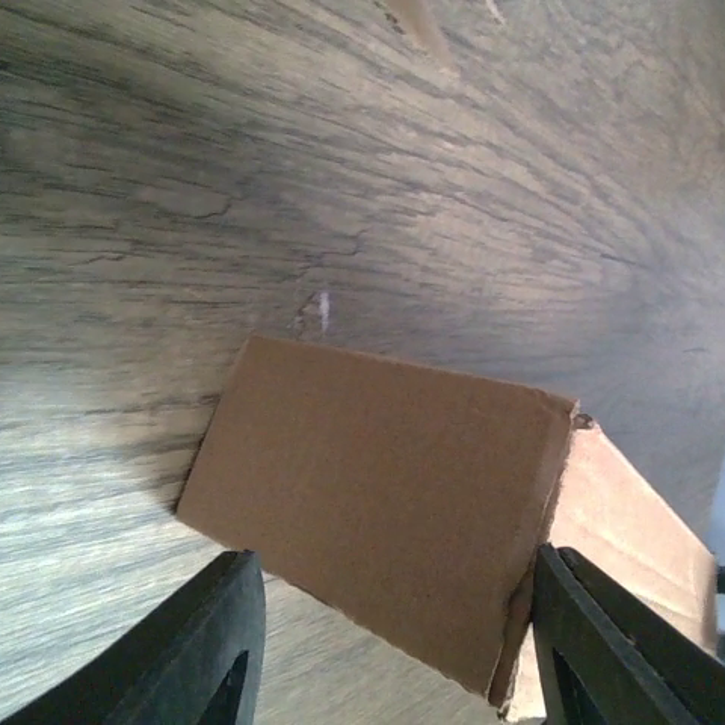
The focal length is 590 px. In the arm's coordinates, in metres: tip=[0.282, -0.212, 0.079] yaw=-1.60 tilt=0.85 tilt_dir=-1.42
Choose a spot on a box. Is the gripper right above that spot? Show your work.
Box: pixel (396, 487)
Where the gripper would land: (167, 452)
Error right in the image ~ 0.014 m
Error up in the image ~ 0.006 m (as if seen from straight overhead; perspective puts the point's pixel below the landing spot)
Image right, in the arm's axes = (cos(yaw), sin(yaw)) = (cos(-1.60), sin(-1.60)) = (-0.029, -1.000)
Image up, in the arm's axes = (-sin(yaw), cos(yaw)) = (1.000, -0.029)
Move = error right * image right + error up * image up = 0.014 * (-0.029, -1.000) + 0.006 * (1.000, -0.029) = (0.006, -0.014) m
New position = tip + move = (0.282, -0.212) + (0.006, -0.014) = (0.288, -0.226) m
Length of the move = sqrt(0.006**2 + (-0.014)**2) = 0.015 m
Lined up (within 0.02 m)? 0.015 < 0.02, so yes
